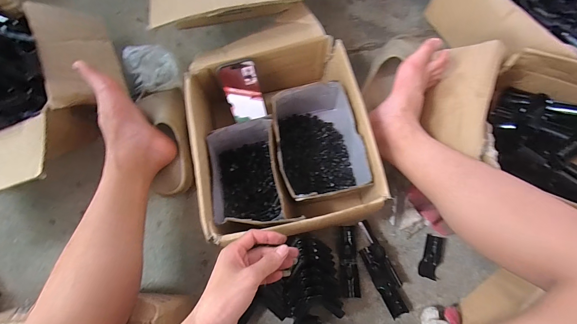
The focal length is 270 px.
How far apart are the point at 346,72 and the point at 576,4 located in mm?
511

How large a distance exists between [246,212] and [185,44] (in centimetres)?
45.8

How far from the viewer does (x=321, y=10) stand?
70.2cm

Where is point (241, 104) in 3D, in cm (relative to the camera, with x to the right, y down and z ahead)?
(-9.5, -11.7, 55.4)

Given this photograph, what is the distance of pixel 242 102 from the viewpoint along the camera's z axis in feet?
1.809

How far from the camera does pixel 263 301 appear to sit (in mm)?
495

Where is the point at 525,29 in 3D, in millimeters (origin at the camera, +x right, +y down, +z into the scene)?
(458, -255, 524)

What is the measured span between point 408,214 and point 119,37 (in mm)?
763

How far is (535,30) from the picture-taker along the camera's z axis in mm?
514

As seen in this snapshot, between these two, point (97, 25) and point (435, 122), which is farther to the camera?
point (97, 25)

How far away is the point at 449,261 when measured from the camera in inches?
20.73

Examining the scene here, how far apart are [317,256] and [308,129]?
0.260 m

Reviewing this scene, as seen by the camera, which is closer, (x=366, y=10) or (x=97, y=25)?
(x=97, y=25)

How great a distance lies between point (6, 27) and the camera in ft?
1.612

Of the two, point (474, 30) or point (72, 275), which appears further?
point (474, 30)

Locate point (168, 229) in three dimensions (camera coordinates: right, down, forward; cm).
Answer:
(-24.6, 13.8, 55.6)

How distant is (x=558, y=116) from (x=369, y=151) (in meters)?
0.391

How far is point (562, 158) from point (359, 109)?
0.429 metres

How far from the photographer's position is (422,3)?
0.697 m

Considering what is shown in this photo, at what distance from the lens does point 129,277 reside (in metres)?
0.410

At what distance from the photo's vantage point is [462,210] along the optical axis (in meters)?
0.394

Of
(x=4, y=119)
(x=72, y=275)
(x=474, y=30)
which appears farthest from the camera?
(x=474, y=30)

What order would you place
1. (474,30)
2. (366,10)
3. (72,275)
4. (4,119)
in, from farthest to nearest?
(366,10) > (474,30) > (4,119) > (72,275)
